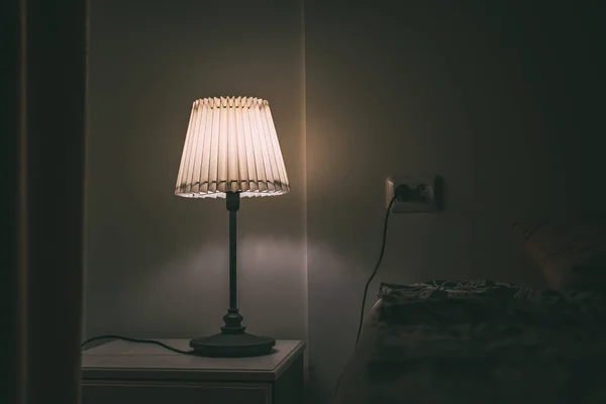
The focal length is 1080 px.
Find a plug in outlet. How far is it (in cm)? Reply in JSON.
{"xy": [417, 194], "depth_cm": 216.5}
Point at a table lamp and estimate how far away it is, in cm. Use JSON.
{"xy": [231, 176], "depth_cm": 194.3}
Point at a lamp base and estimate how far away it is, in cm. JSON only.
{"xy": [232, 345], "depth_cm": 190.9}
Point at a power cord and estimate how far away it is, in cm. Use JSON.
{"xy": [397, 195], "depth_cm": 215.9}
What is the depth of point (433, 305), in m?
1.561
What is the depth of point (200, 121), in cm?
199.7
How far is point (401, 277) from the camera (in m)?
2.175
